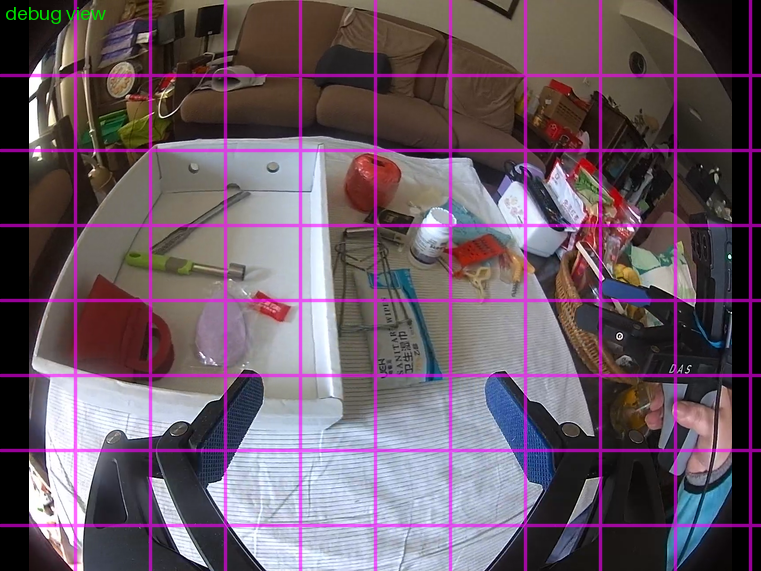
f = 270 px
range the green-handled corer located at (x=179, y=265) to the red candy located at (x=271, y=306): 147 millimeters
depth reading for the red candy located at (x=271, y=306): 312 millimeters
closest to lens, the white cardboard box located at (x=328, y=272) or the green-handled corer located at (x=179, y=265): the white cardboard box
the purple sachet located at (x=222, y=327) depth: 264 millimeters
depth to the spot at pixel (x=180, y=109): 741 millimeters
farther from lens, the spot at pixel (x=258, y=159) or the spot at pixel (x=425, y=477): the spot at pixel (x=258, y=159)
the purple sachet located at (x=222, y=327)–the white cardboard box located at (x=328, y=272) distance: 139 millimeters
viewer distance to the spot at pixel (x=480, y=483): 246 millimeters
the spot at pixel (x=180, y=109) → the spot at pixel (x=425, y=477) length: 1429 millimeters
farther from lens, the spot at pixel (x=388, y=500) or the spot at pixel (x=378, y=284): the spot at pixel (x=378, y=284)
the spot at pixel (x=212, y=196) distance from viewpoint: 398 millimeters
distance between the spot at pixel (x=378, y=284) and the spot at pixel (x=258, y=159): 292 millimeters
